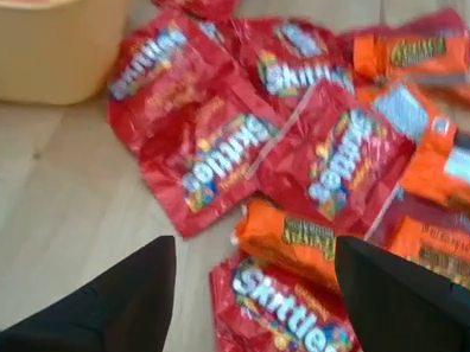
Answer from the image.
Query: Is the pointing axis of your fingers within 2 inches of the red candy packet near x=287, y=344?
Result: no
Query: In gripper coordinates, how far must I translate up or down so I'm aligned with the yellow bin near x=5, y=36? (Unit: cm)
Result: 6.1 centimetres up
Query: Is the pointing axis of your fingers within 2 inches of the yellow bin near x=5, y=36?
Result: no
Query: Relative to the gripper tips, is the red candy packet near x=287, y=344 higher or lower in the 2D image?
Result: lower
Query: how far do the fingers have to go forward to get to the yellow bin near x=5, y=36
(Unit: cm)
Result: around 8.2 centimetres
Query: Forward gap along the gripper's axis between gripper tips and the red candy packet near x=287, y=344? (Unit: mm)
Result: around 34 millimetres
